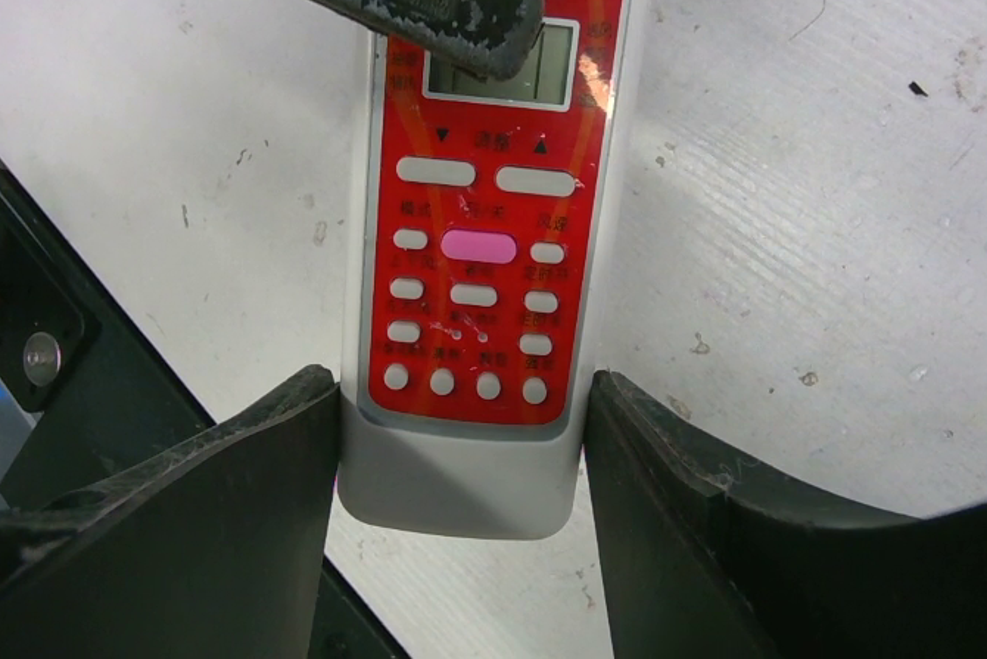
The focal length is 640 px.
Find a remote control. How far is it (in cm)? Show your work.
Pixel: (473, 246)
Opposite edges: (352, 215), (607, 252)
Size in the image = √((607 - 352)² + (252 - 215)²) = 258 px
True size ≈ 5.0 cm
Distance = focal length · true size / size in the image = 640 · 5.0 / 258 = 12.4 cm
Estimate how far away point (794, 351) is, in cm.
22.3
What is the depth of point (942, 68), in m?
0.21
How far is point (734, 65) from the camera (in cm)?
23.4
